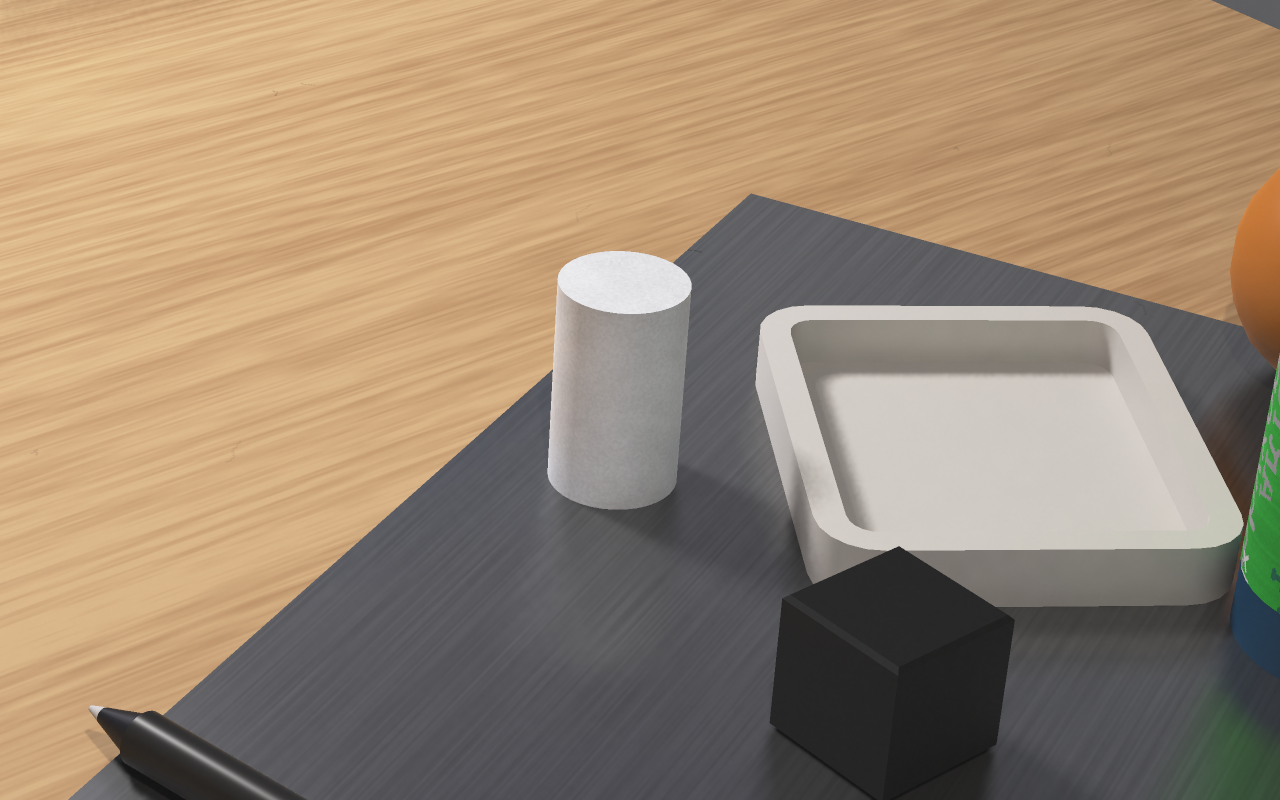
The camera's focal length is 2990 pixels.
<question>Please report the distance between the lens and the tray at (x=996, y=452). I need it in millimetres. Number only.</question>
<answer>698</answer>
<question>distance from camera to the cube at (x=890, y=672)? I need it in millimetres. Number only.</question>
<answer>569</answer>
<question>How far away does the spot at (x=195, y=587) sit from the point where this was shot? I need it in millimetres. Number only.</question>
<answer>639</answer>
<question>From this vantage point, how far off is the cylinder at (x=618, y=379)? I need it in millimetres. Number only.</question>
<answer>655</answer>
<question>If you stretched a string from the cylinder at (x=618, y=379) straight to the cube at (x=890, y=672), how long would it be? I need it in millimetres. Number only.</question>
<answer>115</answer>
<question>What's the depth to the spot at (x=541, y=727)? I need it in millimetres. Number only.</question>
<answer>599</answer>
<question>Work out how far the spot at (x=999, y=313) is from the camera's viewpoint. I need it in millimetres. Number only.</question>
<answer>733</answer>
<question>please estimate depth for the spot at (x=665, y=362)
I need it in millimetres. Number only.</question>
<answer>657</answer>
